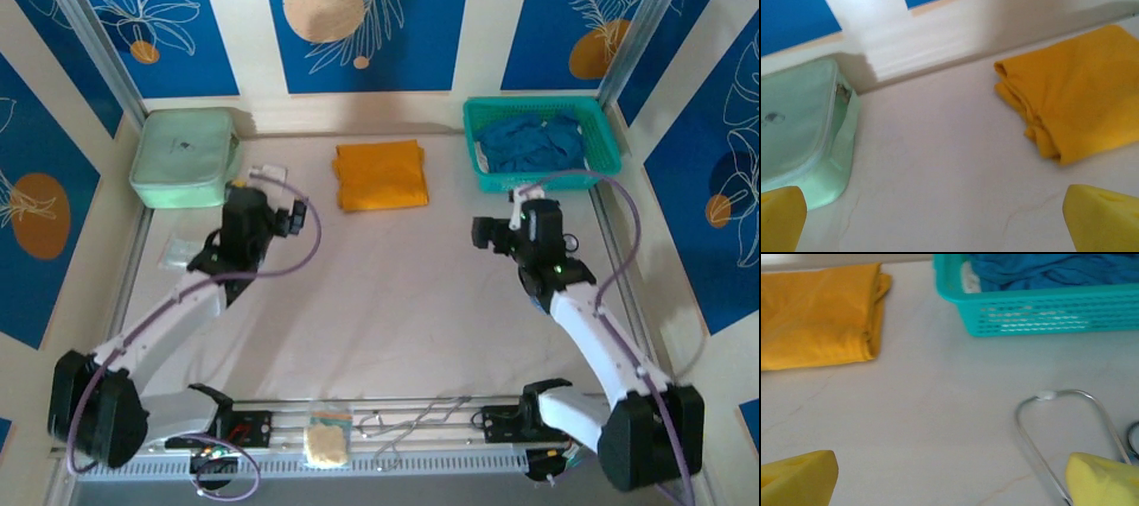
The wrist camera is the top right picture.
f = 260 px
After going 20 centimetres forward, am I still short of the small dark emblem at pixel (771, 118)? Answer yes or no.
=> yes
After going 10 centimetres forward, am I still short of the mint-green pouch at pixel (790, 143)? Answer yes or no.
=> yes
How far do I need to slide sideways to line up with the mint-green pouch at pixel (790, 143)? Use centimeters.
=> left: 19.5 centimetres
